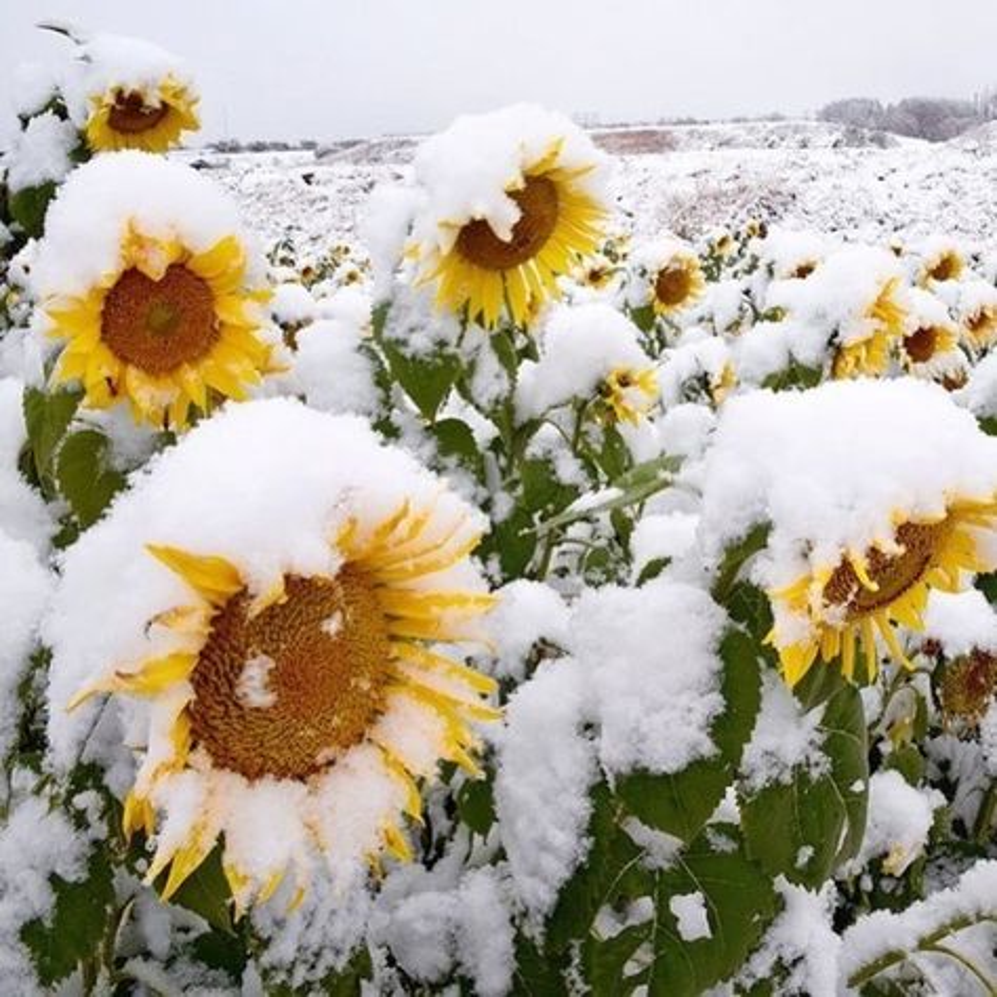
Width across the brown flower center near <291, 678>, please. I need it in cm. 13.4
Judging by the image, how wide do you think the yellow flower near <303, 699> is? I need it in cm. 27.1
